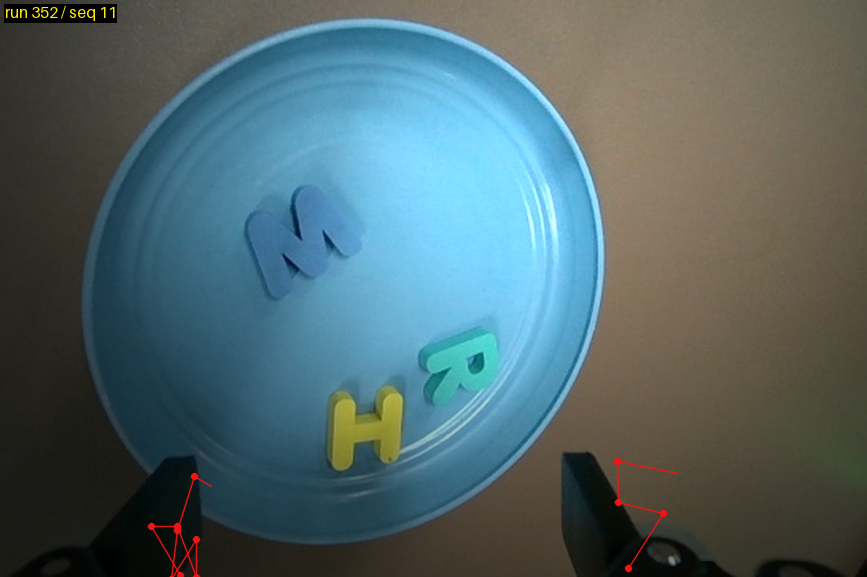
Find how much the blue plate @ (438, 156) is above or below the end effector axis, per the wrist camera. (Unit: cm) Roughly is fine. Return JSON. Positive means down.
{"down_cm": -8}
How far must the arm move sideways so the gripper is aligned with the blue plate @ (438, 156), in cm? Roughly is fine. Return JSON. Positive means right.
{"right_cm": 2}
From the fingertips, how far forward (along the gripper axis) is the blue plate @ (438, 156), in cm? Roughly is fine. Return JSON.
{"estimate_cm": 9}
